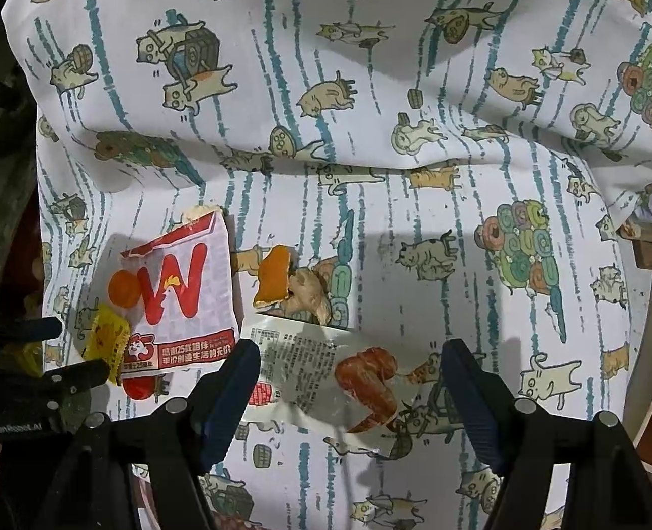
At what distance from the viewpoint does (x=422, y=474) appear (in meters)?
0.150

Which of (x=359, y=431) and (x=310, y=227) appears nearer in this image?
(x=359, y=431)

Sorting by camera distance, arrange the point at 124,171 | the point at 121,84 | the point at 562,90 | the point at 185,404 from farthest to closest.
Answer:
1. the point at 124,171
2. the point at 562,90
3. the point at 121,84
4. the point at 185,404

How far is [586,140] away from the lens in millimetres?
166

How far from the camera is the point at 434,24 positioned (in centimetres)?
14.0

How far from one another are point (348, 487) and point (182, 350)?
0.478 feet

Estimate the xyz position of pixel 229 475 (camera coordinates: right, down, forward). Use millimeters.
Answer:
(-68, 141, 166)

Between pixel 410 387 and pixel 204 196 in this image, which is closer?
pixel 410 387

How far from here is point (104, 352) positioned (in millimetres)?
204

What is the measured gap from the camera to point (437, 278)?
0.632 ft

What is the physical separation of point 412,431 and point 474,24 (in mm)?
260

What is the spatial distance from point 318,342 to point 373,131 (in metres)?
0.146

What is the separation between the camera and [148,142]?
0.190 meters

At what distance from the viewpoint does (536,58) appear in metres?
0.139

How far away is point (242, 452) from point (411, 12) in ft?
0.943

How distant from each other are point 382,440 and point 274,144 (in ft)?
0.628

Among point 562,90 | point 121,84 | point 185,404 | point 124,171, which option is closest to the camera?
point 185,404

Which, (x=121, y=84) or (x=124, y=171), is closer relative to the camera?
(x=121, y=84)

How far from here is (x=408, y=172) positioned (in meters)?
0.223

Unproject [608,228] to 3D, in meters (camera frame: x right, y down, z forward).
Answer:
(0.231, -0.030, 0.173)

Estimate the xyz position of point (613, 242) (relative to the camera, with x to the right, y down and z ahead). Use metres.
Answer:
(0.232, -0.017, 0.170)

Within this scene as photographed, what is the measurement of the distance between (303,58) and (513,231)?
0.617ft

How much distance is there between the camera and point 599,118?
14.3cm
